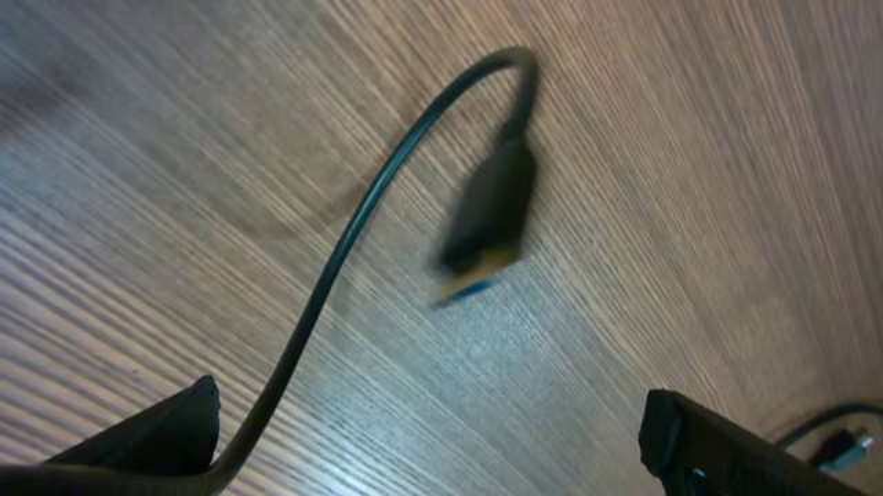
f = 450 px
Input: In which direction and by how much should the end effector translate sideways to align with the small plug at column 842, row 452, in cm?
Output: right 28.9 cm
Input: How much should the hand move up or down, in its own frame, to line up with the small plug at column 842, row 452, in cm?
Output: down 19.5 cm
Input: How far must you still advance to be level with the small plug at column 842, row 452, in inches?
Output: 6.2 in
